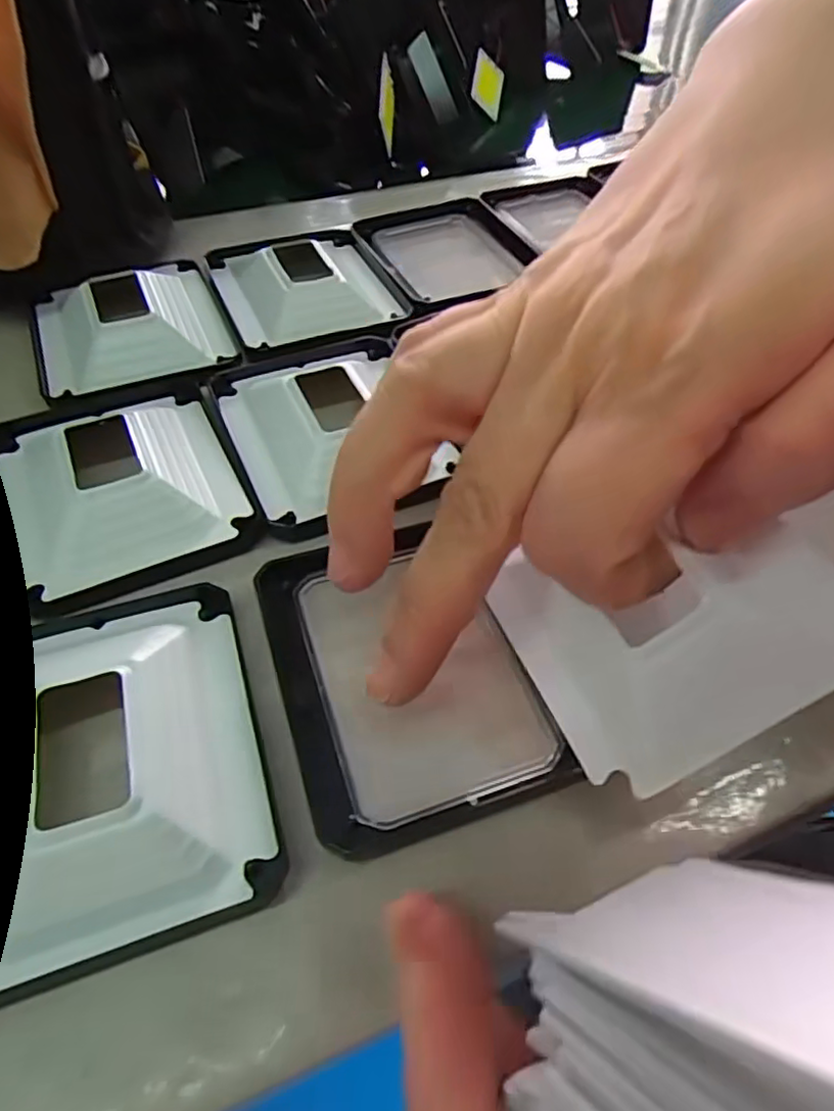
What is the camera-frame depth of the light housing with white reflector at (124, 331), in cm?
24.3
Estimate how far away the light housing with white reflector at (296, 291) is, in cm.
26.3
